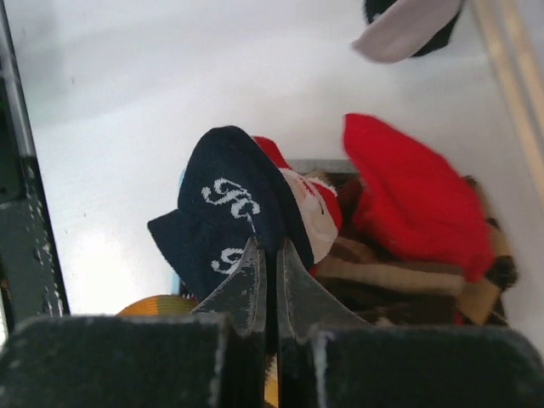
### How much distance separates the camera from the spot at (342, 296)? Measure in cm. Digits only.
19.6

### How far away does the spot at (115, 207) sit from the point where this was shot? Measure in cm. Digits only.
35.0

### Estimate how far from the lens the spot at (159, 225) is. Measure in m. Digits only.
0.170

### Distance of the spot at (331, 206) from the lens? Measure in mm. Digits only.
194

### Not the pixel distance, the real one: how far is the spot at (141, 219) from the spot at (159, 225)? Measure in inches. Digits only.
7.6

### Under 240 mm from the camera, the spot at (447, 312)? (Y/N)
Y

